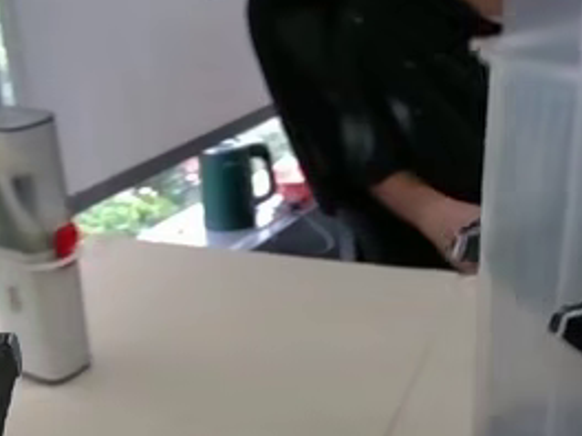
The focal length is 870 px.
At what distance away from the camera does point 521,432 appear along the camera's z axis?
191mm

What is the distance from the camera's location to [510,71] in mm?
171

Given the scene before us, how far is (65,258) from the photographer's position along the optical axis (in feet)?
1.854

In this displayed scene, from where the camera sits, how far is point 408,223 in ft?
3.425

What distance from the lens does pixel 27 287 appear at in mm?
558

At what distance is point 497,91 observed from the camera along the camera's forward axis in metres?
0.176

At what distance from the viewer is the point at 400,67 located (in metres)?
1.033

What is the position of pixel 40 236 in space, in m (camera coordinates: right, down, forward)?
(-0.161, 0.012, 0.556)

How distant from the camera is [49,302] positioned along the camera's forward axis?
1.853ft

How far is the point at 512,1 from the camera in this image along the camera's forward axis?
0.586 feet
